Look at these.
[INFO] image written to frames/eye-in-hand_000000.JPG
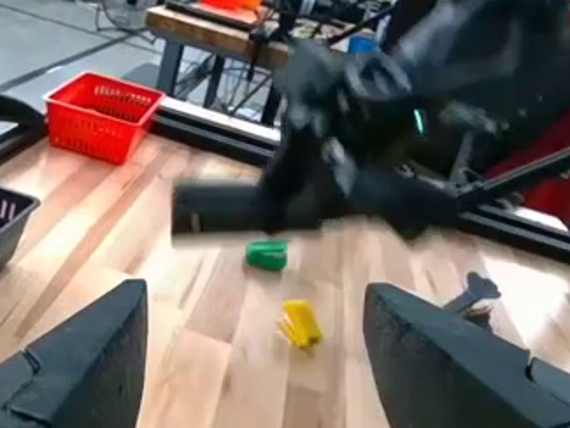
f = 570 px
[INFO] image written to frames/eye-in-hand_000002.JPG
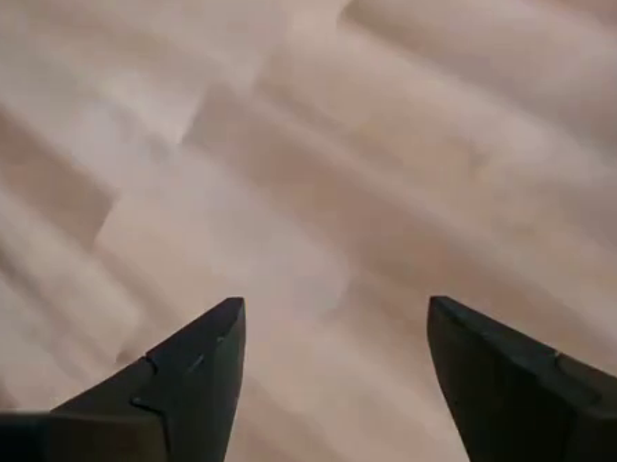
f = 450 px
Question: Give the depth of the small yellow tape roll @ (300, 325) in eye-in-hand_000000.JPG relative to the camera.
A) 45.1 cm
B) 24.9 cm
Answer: A

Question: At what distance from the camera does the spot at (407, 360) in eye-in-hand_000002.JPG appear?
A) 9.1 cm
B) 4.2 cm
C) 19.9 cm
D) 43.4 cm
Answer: C

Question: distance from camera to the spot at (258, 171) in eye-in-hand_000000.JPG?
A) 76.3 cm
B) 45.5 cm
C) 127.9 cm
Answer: A

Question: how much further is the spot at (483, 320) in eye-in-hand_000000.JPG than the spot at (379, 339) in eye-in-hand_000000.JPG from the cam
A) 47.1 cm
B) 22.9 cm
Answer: A

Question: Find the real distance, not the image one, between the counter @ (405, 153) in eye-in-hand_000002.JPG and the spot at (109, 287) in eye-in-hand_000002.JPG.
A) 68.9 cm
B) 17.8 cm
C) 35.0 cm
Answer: B

